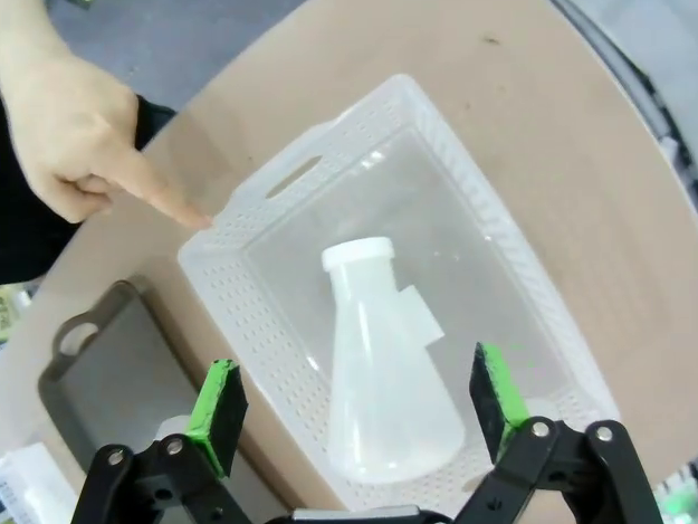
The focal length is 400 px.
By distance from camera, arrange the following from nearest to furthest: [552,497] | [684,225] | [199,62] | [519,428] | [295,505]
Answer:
1. [519,428]
2. [684,225]
3. [552,497]
4. [295,505]
5. [199,62]

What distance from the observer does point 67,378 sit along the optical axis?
1.415 feet

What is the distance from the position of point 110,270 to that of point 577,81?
504mm

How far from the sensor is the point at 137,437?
0.41 meters

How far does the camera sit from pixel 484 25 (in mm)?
295

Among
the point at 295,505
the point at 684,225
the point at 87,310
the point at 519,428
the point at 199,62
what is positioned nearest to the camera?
the point at 519,428

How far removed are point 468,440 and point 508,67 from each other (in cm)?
32.6

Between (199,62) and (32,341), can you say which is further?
(199,62)

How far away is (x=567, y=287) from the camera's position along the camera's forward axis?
299 millimetres

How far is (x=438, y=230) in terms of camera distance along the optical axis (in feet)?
1.05

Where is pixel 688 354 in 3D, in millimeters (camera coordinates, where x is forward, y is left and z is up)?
(274, -316, -85)

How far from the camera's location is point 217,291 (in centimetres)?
29.9

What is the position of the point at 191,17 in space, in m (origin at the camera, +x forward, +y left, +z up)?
(1.355, 0.641, 1.000)

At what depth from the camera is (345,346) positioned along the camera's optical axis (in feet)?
0.95

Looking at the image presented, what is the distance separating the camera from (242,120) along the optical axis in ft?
1.15

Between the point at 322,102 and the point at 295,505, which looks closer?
the point at 322,102

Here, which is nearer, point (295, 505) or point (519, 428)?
point (519, 428)

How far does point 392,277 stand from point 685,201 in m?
0.27

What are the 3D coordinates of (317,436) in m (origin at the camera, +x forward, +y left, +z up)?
(0.301, 0.025, -0.138)

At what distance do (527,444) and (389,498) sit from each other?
0.29 meters

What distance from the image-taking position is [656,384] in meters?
0.28

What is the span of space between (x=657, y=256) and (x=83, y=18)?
7.924ft

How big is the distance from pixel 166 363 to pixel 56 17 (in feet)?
7.89
